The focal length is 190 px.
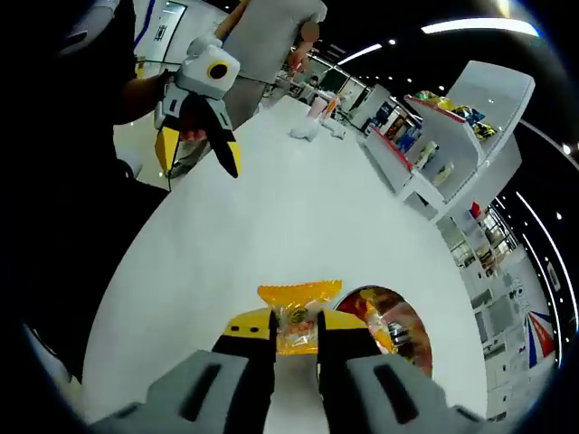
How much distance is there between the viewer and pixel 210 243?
0.825ft

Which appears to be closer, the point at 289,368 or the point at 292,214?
the point at 289,368

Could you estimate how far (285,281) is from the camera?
0.271 m

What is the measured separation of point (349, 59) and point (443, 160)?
6325 millimetres

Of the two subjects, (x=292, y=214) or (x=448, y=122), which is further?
(x=448, y=122)

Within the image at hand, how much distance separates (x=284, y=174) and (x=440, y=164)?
3.266 feet

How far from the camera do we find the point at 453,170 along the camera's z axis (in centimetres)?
79.7

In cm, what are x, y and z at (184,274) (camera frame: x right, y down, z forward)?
(-14.3, 7.1, 20.2)

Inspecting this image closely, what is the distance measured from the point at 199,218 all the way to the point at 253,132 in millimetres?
411

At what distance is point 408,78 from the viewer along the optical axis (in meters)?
3.450

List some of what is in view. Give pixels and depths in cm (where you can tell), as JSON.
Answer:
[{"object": "person", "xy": [272, 36]}, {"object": "bowl", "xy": [398, 333], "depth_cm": 20.1}, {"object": "orange marshmallow packet", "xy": [297, 308], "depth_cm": 10.2}]

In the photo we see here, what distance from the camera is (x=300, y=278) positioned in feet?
0.938

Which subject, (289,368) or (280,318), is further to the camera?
(289,368)

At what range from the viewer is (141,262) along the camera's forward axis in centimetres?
17.7

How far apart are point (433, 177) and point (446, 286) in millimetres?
647

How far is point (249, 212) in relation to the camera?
0.331 meters

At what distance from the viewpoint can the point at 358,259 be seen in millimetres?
387

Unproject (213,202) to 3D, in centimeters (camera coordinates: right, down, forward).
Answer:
(-14.5, -2.8, 30.3)
